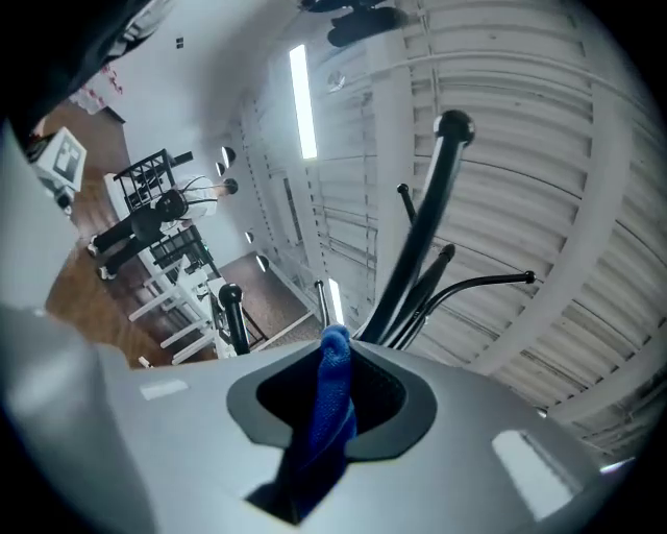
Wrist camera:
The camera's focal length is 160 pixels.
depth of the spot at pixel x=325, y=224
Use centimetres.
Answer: Approximately 287.9cm.
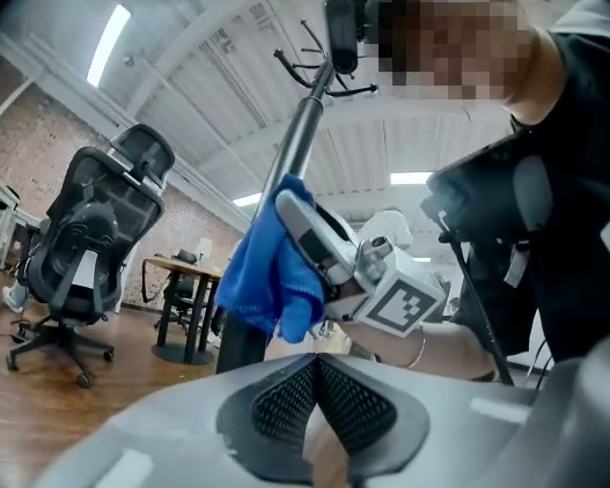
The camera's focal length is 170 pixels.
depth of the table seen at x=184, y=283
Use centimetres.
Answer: Approximately 230.5cm.
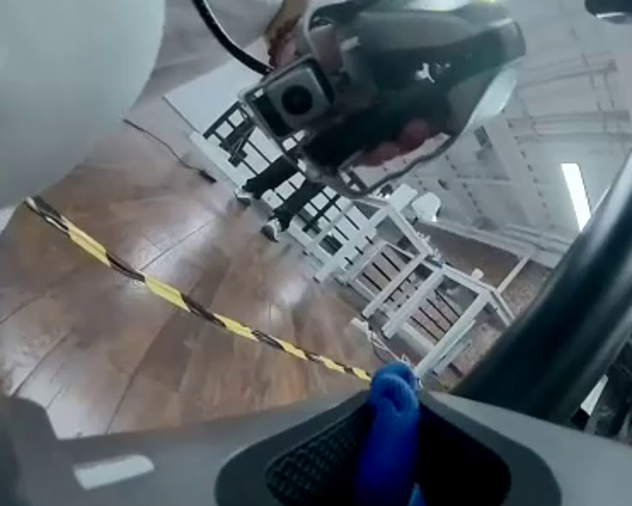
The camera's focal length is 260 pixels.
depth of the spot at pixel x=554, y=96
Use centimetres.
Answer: Approximately 170.4cm.
